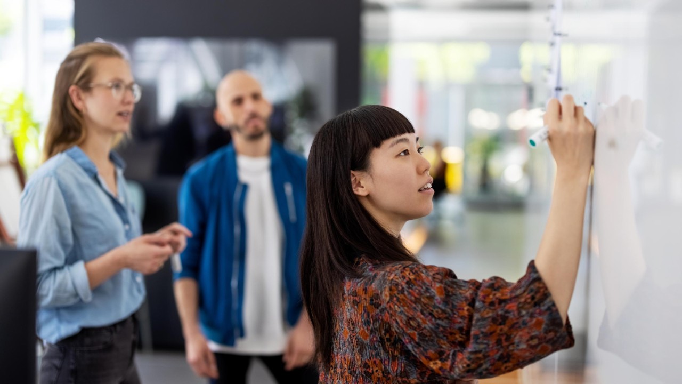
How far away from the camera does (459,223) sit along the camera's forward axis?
13.1 metres

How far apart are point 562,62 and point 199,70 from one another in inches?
147

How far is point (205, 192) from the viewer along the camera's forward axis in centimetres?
271

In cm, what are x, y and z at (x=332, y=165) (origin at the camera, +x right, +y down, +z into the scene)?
(-2, -5, 132)

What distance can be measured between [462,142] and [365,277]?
14.5 metres

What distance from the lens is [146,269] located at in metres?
1.89

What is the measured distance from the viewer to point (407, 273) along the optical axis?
1092 mm

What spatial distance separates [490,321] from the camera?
1.00 meters

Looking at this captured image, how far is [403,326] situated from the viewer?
1.07 metres

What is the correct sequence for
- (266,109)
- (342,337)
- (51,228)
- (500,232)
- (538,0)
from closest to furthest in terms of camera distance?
(342,337) → (51,228) → (266,109) → (538,0) → (500,232)

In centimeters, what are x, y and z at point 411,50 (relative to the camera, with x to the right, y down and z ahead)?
(151, -303, 1414)

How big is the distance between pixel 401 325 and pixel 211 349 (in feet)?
5.82

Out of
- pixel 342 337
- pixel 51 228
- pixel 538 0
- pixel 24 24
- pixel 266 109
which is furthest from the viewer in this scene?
pixel 24 24

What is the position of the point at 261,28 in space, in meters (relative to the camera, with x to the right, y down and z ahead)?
(-0.59, -1.21, 4.86)

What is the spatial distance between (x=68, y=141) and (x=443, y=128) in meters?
13.8

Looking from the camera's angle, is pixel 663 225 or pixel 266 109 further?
pixel 266 109

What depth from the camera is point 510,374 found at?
2797 millimetres

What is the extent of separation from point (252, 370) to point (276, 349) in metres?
2.21

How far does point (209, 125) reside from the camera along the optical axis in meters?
4.92

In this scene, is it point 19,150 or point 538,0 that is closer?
point 538,0

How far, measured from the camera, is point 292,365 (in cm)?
259

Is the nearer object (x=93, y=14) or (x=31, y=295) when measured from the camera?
(x=31, y=295)

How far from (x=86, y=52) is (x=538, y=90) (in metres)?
2.57
